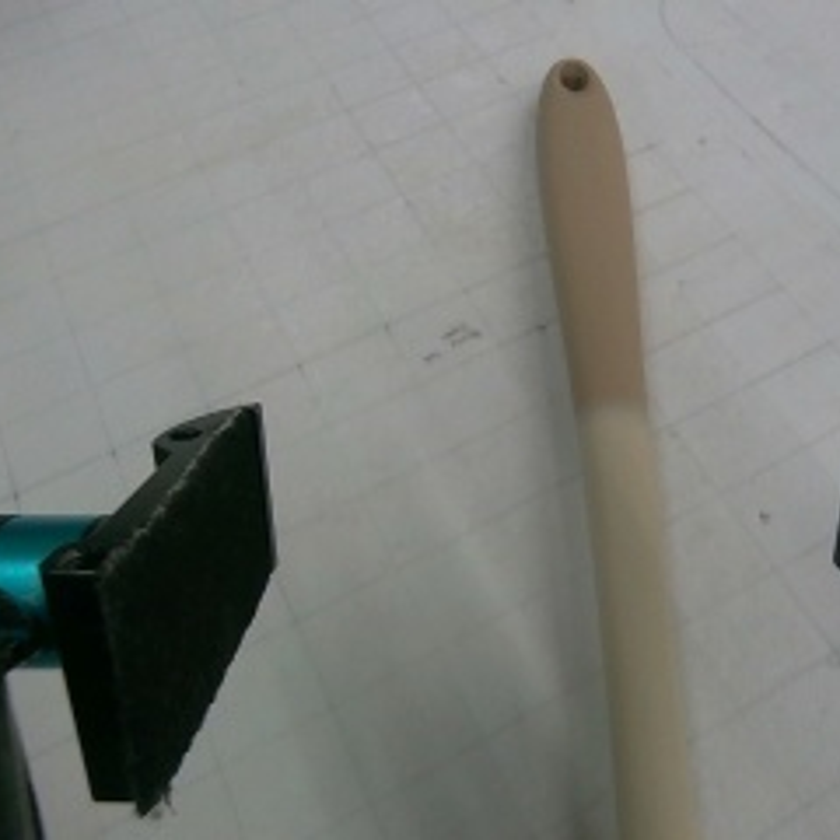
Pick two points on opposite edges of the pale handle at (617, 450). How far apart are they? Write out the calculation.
Real span ~ 1.6 cm
Edges: (581, 455), (651, 447)
Apparent span = sqrt((651 - 581)**2 + (455 - 447)**2) = 70 px
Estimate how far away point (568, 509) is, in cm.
17.0
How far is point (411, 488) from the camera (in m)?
0.174
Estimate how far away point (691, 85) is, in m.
0.231
